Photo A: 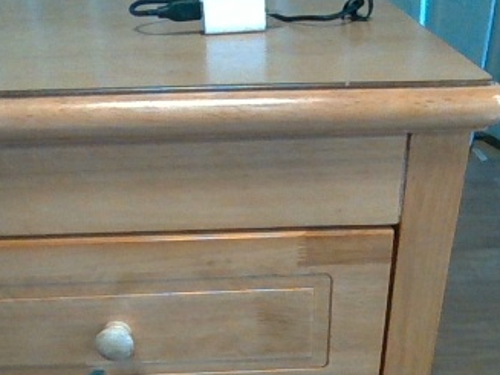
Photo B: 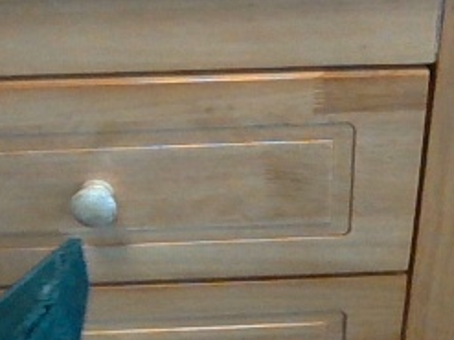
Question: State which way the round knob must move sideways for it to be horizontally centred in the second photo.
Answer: right

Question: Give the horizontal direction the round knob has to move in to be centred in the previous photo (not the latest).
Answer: right

